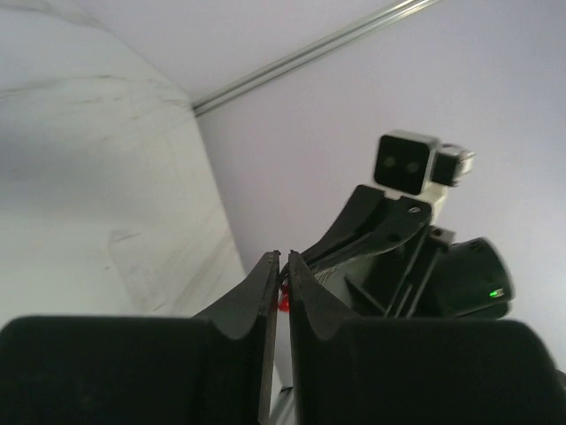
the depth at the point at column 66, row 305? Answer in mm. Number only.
317
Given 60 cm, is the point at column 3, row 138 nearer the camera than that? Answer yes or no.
yes
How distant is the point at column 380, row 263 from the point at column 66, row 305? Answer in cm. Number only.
28.5
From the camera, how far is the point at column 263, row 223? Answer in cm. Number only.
82.1
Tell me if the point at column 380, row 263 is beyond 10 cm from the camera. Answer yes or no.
yes
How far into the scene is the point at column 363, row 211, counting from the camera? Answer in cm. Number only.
23.1
